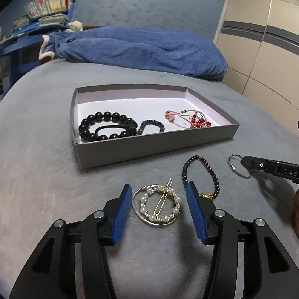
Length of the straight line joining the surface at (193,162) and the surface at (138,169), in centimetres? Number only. 7.6
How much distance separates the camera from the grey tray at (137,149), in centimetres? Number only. 16.1
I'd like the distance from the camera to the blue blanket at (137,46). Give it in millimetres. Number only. 764
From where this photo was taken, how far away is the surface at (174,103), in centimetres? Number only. 33.8
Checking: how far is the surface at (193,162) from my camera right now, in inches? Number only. 7.4
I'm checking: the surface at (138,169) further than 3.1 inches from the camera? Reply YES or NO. YES
